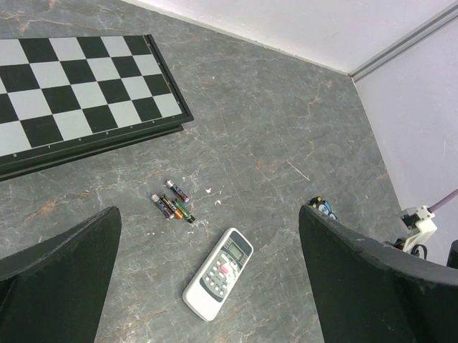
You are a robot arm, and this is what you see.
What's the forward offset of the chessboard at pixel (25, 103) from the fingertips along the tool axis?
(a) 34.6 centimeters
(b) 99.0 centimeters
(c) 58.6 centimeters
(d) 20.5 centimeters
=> (d)
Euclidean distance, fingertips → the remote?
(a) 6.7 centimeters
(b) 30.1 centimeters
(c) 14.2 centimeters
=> (b)
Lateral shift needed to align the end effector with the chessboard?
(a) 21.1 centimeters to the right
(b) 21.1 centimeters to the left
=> (b)
